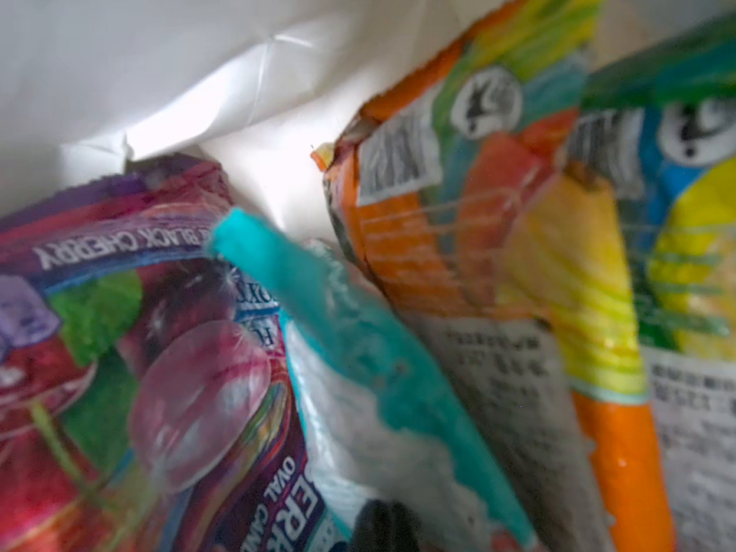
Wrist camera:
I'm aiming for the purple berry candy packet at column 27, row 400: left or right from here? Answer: Left.
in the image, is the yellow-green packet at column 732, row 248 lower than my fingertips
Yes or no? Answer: No.
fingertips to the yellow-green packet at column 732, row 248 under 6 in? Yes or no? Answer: Yes.
